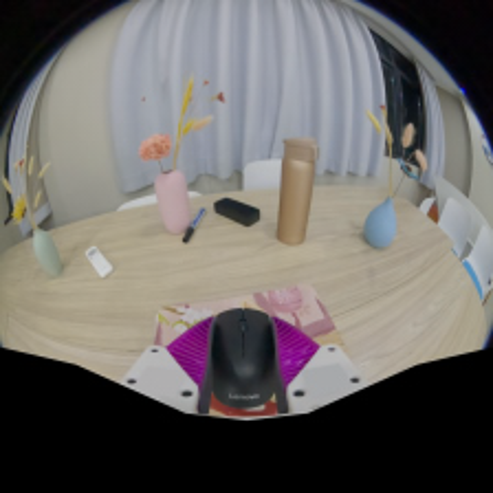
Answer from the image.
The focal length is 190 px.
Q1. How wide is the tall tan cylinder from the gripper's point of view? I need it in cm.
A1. roughly 5.7 centimeters

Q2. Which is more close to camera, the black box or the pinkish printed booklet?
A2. the pinkish printed booklet

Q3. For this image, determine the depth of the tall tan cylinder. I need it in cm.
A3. roughly 32.6 centimeters

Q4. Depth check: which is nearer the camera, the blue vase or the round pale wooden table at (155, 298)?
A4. the round pale wooden table

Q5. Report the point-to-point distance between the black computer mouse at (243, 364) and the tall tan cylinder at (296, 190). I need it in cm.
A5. roughly 29.6 centimeters

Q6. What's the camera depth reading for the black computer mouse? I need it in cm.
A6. roughly 10.2 centimeters

